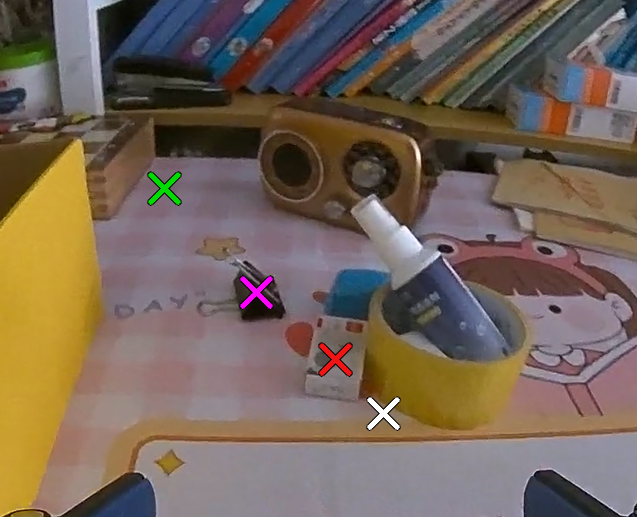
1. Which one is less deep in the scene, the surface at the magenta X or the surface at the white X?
The surface at the white X.
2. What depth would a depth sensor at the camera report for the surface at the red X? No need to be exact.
13 in.
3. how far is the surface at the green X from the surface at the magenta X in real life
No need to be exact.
8 in.
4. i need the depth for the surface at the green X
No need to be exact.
22 in.
